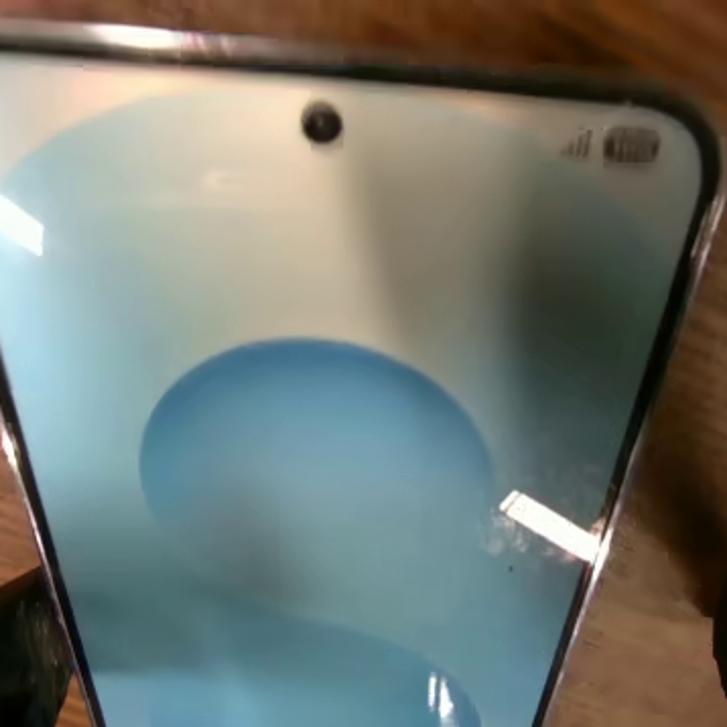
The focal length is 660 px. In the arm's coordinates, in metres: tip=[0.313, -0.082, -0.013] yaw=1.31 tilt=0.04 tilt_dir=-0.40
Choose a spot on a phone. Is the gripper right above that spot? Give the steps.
Phone: pixel (329, 262)
Going straight down, the gripper lands at: (402, 600)
Offset right in the image ≈ -0.008 m
Offset up in the image ≈ 0.053 m
Image right, in the arm's axes = (cos(yaw), sin(yaw)) = (cos(1.31), sin(1.31)) = (0.258, 0.966)
Image up, in the arm's axes = (-sin(yaw), cos(yaw)) = (-0.966, 0.258)
Move = offset right * image right + offset up * image up = -0.008 * (0.258, 0.966) + 0.053 * (-0.966, 0.258) = (-0.053, 0.006) m
Target = tip + move = (0.313, -0.082) + (-0.053, 0.006) = (0.260, -0.076) m
Length of the move = sqrt((-0.053)^2 + 0.006^2) = 0.053 m
Lined up (within 0.02 m)? 0.053 >= 0.02, so no
